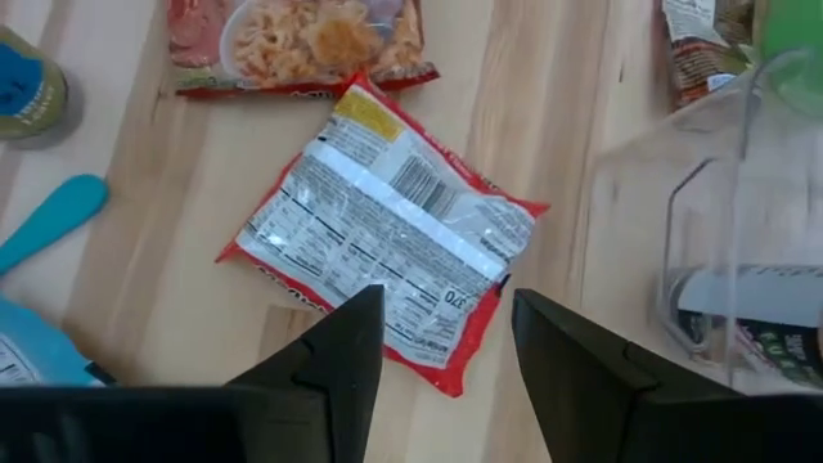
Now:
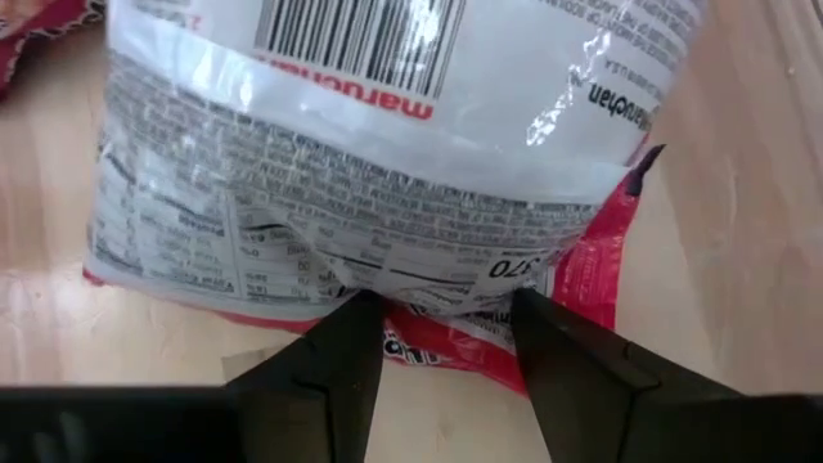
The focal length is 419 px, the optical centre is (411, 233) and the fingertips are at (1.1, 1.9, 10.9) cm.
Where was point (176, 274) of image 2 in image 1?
[297, 259]
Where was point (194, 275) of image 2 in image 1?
[307, 262]
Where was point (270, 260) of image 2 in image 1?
[350, 265]
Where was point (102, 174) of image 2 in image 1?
[288, 206]
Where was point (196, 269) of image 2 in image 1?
[311, 259]
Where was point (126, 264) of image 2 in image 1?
[276, 247]
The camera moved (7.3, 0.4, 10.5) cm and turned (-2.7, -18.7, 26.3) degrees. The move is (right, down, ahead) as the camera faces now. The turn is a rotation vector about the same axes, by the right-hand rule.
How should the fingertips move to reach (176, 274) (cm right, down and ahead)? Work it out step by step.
In image 1: (297, 259)
Lens distortion: small
With the camera's turn undone = (297, 259) rotated by (2.7, 18.7, -26.3) degrees = (450, 255)
Parallax in x = 450 − 176 = 274 px
Pixels from centre = 450 − 411 = 39 px
Depth = (focal length × move right − pixels from centre × move ahead) ÷ parallax = (419 × 7.3 − 39 × 10.5) ÷ 274 = (3058.7 − 409.5) ÷ 274 = 2649.2 ÷ 274 = 9.7 cm
Right of the camera = (x − centre x) × depth ÷ focal length = (176 − 411) × 9.7 ÷ 419 = -5.4 cm
Down from the camera = (y − centre y) × depth ÷ focal length = (274 − 233) × 9.7 ÷ 419 = 0.9 cm
Offset = (right, down, depth) − fingertips = (-5.4, 0.9, 9.7) − (1.1, 1.9, 10.9) = (-6.5, -1.0, -1.2) cm
Between the fingers? no
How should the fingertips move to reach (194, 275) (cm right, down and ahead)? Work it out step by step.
In image 1: (307, 262)
Lens distortion: small
With the camera's turn undone = (307, 262) rotated by (2.7, 18.7, -26.3) degrees = (460, 254)
Parallax in x = 460 − 194 = 266 px
Pixels from centre = 460 − 411 = 49 px
Depth = (focal length × move right − pixels from centre × move ahead) ÷ parallax = (419 × 7.3 − 49 × 10.5) ÷ 266 = (3058.7 − 514.5) ÷ 266 = 2544.2 ÷ 266 = 9.6 cm
Right of the camera = (x − centre x) × depth ÷ focal length = (194 − 411) × 9.6 ÷ 419 = -5.0 cm
Down from the camera = (y − centre y) × depth ÷ focal length = (275 − 233) × 9.6 ÷ 419 = 1.0 cm
Offset = (right, down, depth) − fingertips = (-5.0, 1.0, 9.6) − (1.1, 1.9, 10.9) = (-6.1, -0.9, -1.3) cm
Between the fingers? no
